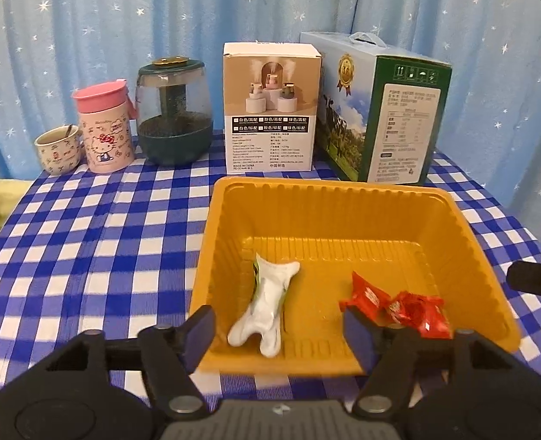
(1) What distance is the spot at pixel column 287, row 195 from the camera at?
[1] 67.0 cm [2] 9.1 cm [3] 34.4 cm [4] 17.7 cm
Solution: [3]
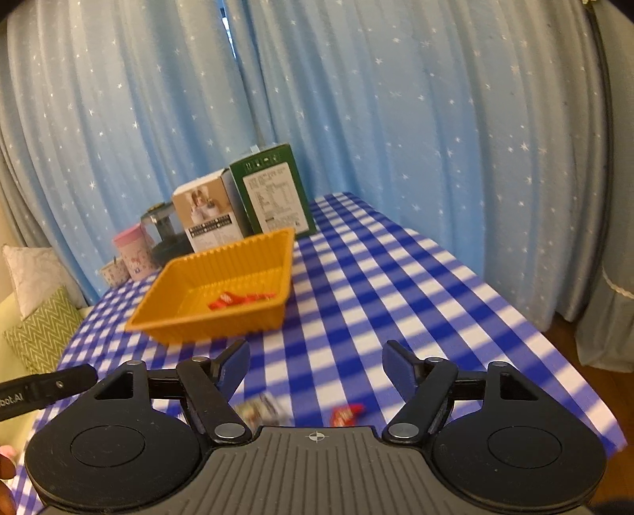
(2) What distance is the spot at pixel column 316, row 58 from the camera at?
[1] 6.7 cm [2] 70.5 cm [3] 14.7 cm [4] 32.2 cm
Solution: [2]
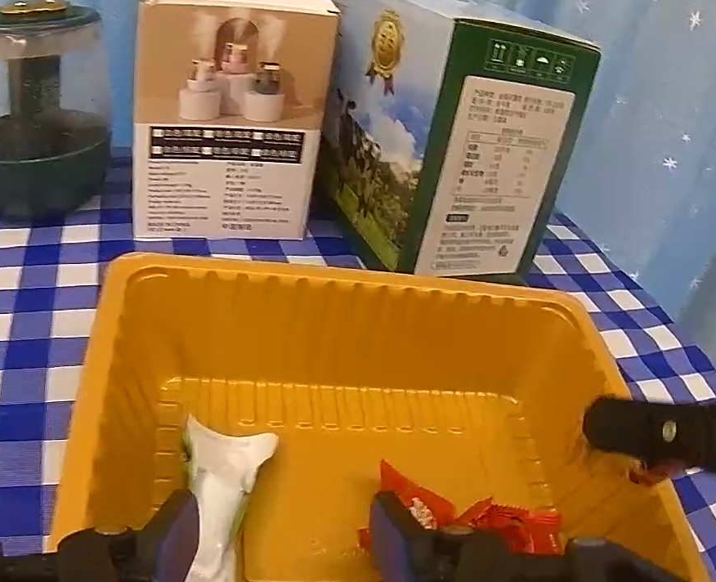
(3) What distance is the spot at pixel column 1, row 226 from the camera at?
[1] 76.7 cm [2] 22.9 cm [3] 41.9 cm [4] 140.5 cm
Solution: [3]
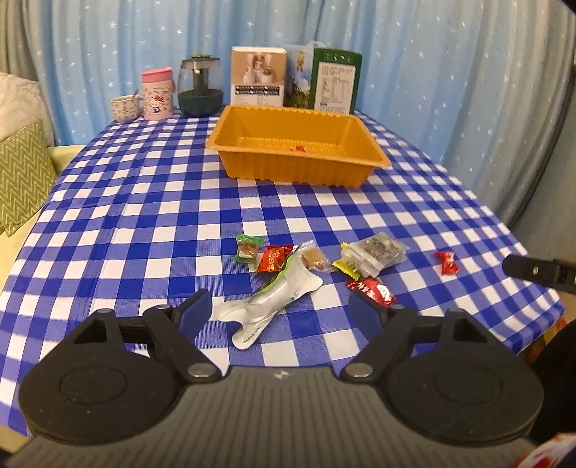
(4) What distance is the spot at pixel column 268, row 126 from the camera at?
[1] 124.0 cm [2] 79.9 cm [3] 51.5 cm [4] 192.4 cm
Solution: [3]
